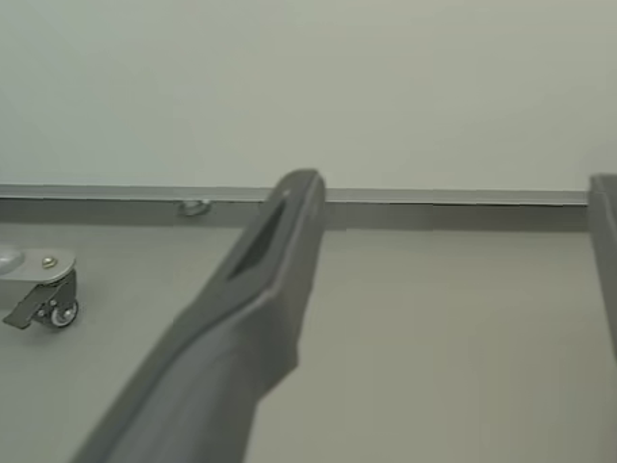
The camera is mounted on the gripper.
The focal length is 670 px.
Input: is the spot at (22, 402) closer than 39 centimetres to the camera
A) No B) Yes
Output: A
Input: is the spot at (570, 321) closer than 200 centimetres to the camera
A) No B) Yes
Output: B
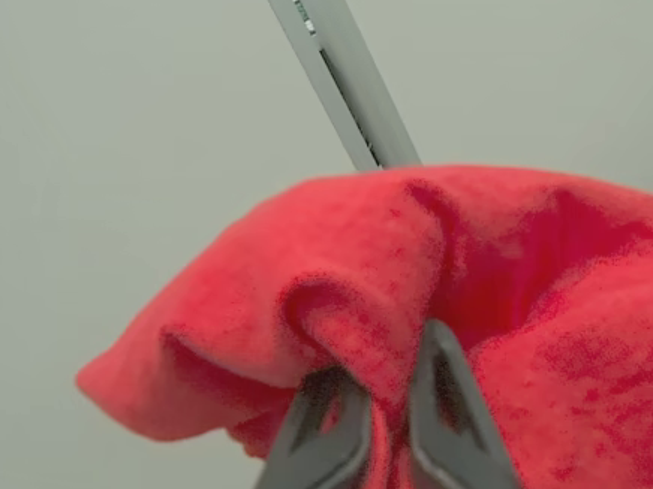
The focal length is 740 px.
Input: is the spot at (213, 77) closer than 45 centimetres to the camera
A) Yes B) No
Output: B
Input: is the spot at (557, 118) closer than 230 centimetres to the camera
A) No B) Yes
Output: B
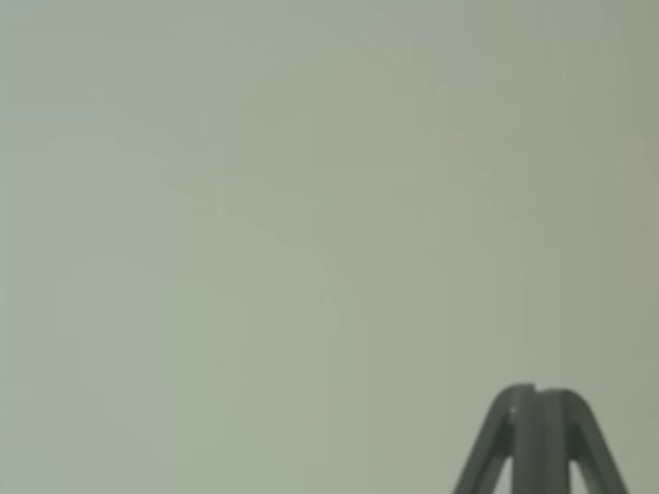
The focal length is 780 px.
Input: is the spot at (434, 213) closer than 90 centimetres to the camera
A) No B) Yes
Output: B
Input: is the spot at (123, 451) closer than 32 centimetres to the camera
A) No B) Yes
Output: A
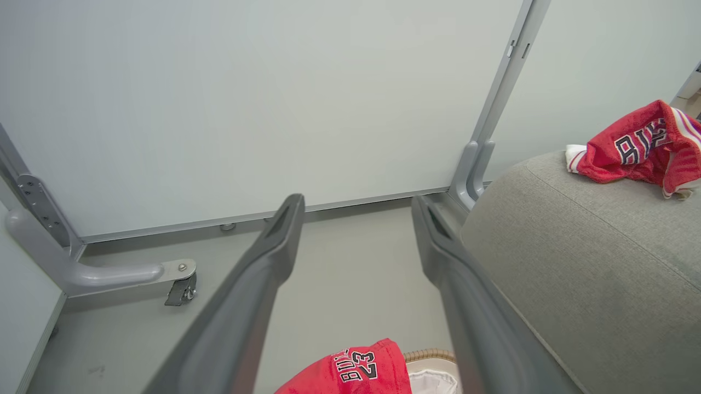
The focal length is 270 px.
Input: is the spot at (371, 310) closer than 39 centimetres to the camera
A) No B) Yes
Output: A
Input: is the spot at (339, 216) closer than 40 centimetres to the camera
A) Yes B) No
Output: B
